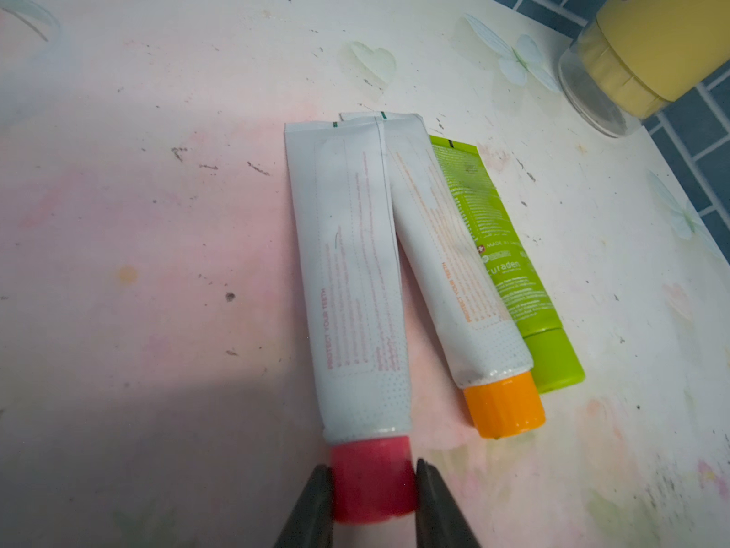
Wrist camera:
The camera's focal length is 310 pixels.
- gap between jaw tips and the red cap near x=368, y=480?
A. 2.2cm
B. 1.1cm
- B
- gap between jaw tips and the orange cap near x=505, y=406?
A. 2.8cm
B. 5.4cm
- B
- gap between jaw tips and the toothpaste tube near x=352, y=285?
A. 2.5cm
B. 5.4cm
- B
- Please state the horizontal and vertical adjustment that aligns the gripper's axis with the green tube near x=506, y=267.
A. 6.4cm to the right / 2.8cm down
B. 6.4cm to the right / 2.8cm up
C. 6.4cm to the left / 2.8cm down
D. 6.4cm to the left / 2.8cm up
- B
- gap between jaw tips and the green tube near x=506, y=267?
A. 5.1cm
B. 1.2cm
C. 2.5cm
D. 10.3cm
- D
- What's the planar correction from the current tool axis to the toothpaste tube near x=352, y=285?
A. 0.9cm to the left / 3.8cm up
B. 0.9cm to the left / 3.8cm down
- A
